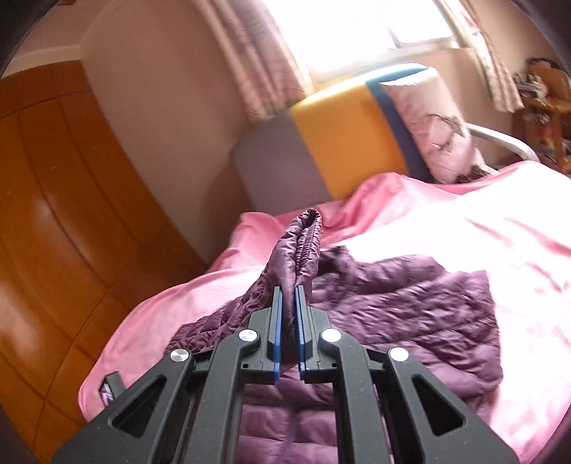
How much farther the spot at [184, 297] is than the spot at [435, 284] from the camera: 41.5 cm.
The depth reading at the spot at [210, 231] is 156.1 cm.
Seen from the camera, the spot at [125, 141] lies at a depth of 122.2 cm.
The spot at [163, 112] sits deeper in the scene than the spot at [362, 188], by 25.6 cm.
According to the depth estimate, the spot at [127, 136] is 119.9 cm from the camera.
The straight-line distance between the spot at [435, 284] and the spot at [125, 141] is 190.8 cm.
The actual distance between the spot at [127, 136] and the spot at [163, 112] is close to 39.9 cm.
